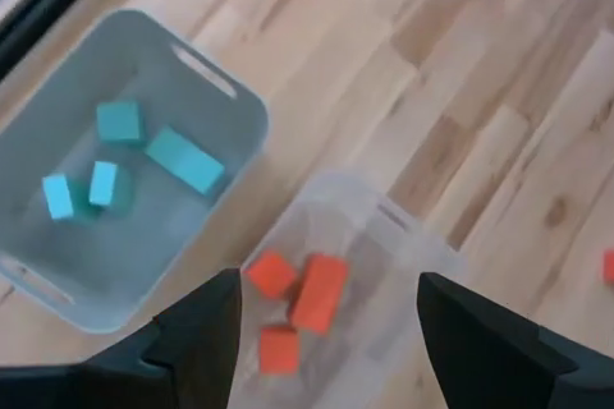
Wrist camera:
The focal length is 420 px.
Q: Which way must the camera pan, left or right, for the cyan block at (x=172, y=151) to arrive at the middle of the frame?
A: Left
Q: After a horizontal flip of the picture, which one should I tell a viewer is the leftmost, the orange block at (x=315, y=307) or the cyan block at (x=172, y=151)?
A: The orange block
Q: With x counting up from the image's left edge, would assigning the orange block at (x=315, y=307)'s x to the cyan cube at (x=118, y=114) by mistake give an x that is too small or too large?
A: Too large
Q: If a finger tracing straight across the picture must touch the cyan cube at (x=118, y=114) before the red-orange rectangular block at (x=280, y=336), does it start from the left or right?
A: Left
